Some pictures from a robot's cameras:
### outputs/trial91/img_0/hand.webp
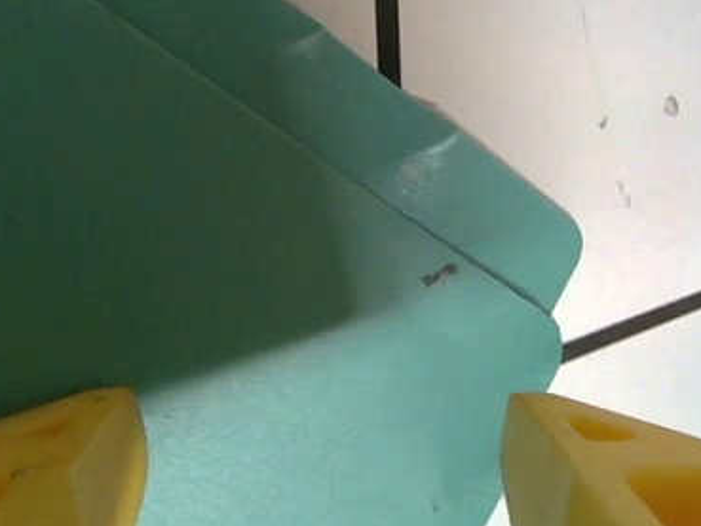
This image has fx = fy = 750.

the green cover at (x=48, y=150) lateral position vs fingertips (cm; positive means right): -3.0
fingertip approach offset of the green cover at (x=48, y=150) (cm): 0.6
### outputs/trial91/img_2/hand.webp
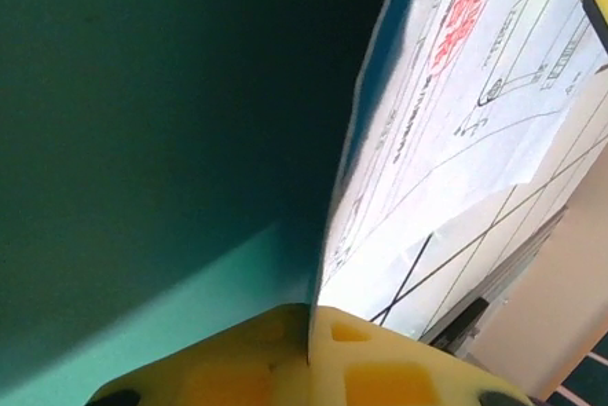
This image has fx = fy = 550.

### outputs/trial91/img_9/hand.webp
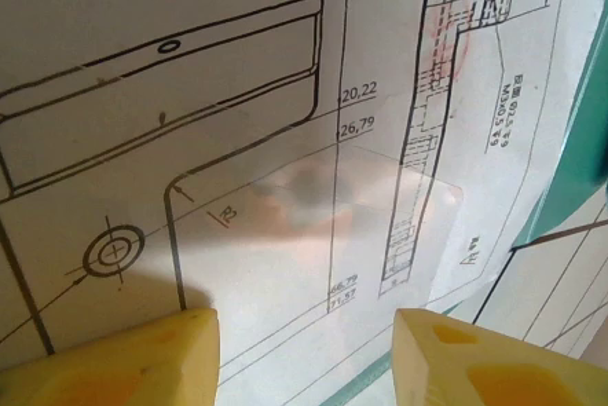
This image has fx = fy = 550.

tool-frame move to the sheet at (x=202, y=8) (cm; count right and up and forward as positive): [-1.2, 5.8, -0.6]
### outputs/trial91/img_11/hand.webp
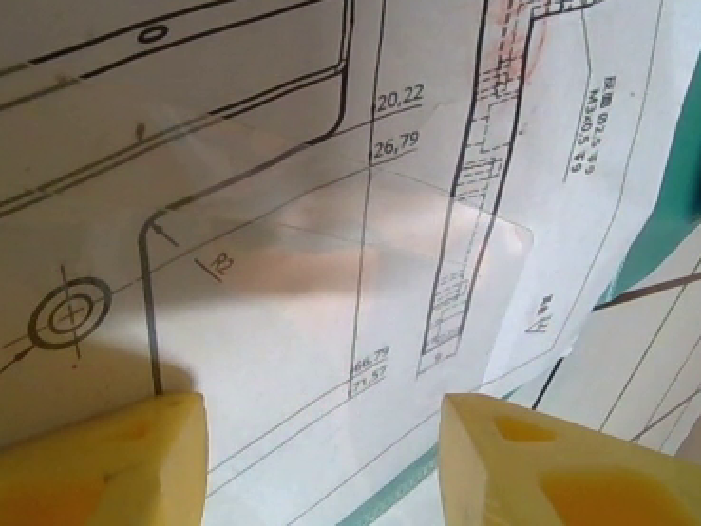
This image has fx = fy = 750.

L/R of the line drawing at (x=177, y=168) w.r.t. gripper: left
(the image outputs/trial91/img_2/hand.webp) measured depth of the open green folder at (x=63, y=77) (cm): 5.8
